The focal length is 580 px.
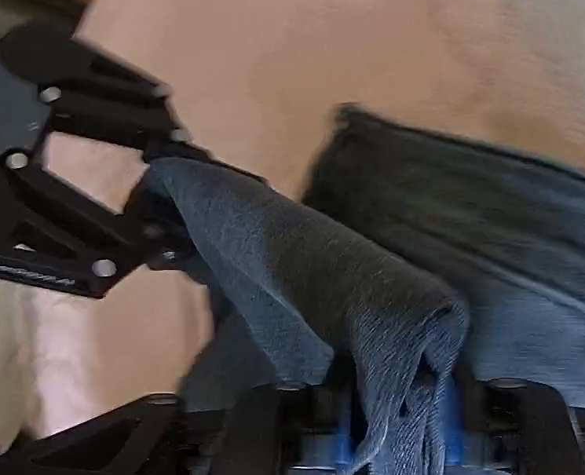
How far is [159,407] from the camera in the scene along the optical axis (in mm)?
90

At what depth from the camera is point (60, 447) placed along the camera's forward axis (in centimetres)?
7.7

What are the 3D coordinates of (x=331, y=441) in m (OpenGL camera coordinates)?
(0.006, -0.035, -0.096)

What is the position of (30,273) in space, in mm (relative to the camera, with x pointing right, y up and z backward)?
(-104, -14, -212)

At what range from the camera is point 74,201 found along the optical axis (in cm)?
22.0

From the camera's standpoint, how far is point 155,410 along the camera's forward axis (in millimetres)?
90

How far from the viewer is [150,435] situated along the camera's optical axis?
81mm

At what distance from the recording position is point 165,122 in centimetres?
27.2

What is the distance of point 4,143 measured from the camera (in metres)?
0.220

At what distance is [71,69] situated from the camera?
0.831 feet

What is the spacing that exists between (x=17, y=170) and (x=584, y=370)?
0.232 metres

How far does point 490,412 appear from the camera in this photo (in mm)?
96

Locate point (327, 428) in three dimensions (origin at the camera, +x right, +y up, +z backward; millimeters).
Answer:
(5, -33, -96)
